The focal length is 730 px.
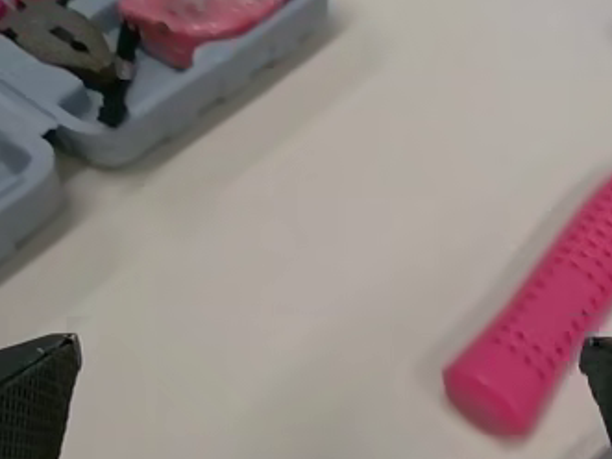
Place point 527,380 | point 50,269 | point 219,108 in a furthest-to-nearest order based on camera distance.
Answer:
1. point 219,108
2. point 50,269
3. point 527,380

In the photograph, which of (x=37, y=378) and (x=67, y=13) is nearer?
(x=37, y=378)

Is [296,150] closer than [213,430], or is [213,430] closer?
[213,430]

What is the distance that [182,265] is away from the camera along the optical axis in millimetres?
206

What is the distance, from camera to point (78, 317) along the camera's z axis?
0.639 feet

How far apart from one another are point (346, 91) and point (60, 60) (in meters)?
0.10

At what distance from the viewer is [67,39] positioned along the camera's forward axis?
10.60 inches

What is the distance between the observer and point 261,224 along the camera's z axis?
0.21m

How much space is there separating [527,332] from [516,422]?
0.02 m

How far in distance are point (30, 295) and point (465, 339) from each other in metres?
0.12

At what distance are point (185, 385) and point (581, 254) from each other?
0.11 metres

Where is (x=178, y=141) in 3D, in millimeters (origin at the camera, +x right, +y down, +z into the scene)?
(-43, -29, 243)

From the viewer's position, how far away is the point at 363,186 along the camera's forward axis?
0.22 m

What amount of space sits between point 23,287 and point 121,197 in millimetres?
42

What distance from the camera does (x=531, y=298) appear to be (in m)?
0.18

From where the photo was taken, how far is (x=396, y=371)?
181 millimetres

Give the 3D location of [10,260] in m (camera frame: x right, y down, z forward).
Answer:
(-0.088, 0.009, 0.210)

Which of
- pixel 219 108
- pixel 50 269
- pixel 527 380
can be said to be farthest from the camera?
pixel 219 108

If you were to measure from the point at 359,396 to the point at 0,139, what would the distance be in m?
0.14

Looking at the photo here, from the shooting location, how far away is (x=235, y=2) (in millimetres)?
262

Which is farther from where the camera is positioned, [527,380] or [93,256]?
[93,256]

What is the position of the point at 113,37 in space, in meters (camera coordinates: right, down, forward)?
(-0.075, -0.074, 0.283)

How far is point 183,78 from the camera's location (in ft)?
0.78
